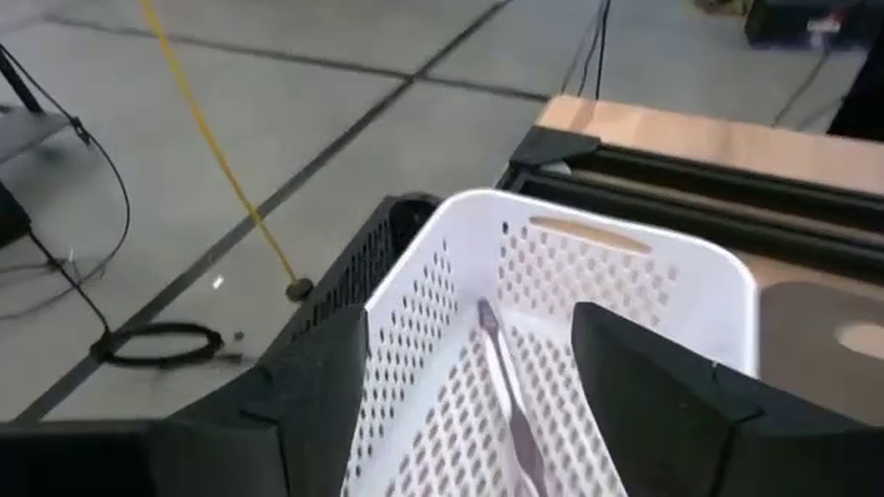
Operator: How much more must the gripper move forward for its fingers to be level with the white perforated basket at column 567, row 283?
(a) 40 mm
(b) 149 mm
(c) 77 mm
(d) 20 mm
Robot: (b) 149 mm
